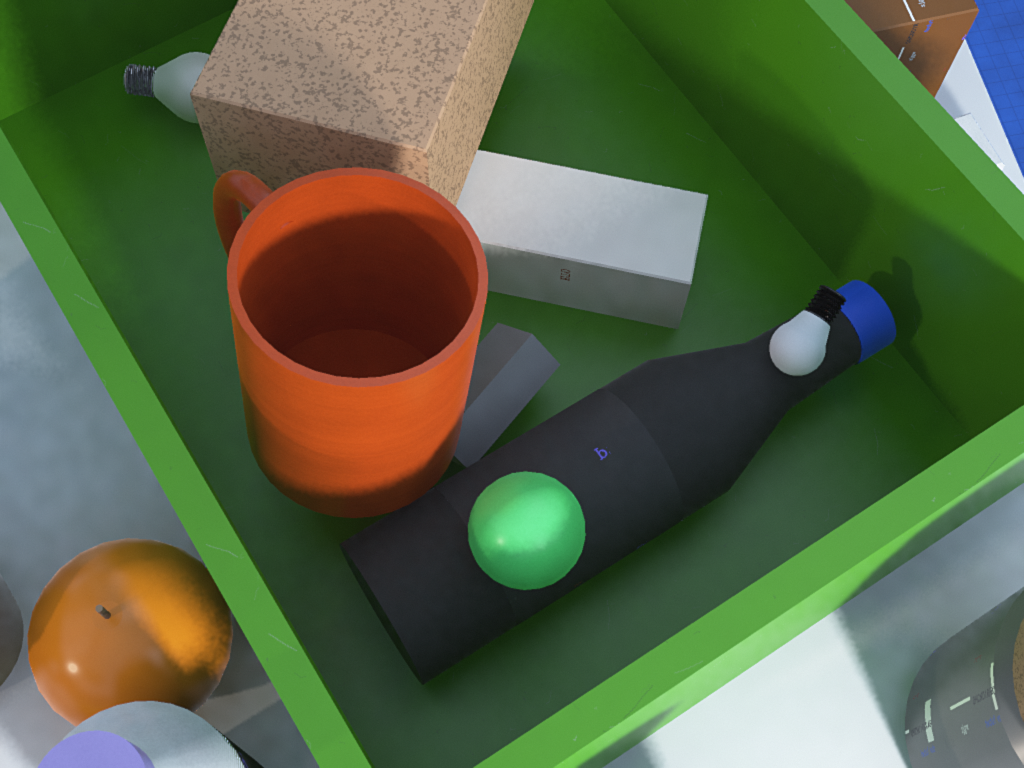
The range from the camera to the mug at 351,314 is 19.6 in.
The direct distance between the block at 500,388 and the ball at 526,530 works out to 3.9 in.
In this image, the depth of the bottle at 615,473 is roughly 18.5 in.
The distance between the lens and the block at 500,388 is 20.1 in.
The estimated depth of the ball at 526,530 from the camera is 16.6 in.
